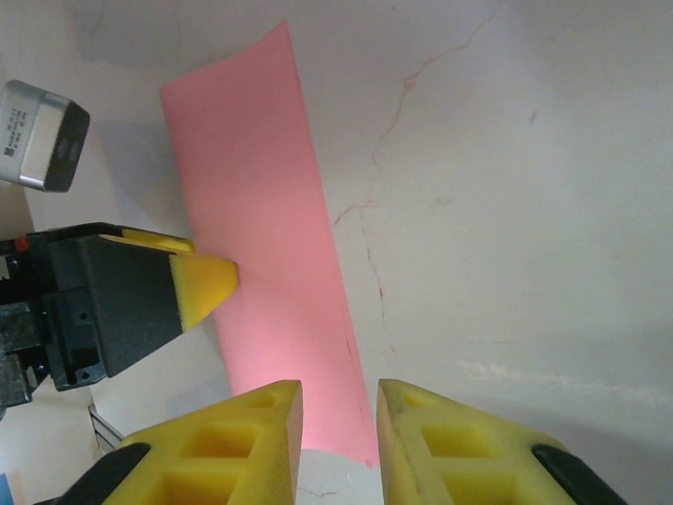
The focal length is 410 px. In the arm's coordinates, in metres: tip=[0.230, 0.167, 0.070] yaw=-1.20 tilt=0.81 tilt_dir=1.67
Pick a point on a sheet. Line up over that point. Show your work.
Sheet: pixel (263, 231)
Going straight down, the gripper lands at: (471, 320)
Offset right in the picture ≈ -0.115 m
Offset up in the picture ≈ 0.011 m
Picture right, in the arm's axes = (cos(yaw), sin(yaw)) = (cos(-1.20), sin(-1.20)) = (0.362, -0.932)
Picture up, in the arm's axes = (-sin(yaw), cos(yaw)) = (0.932, 0.362)
Move = offset right * picture right + offset up * picture up = -0.115 * (0.362, -0.932) + 0.011 * (0.932, 0.362) = (-0.031, 0.111) m
Goal = tip + move = (0.230, 0.167) + (-0.031, 0.111) = (0.199, 0.278) m
Length of the move = sqrt((-0.031)^2 + 0.111^2) = 0.115 m
Lined up already (within 0.02 m)? 0.115 >= 0.02, so no
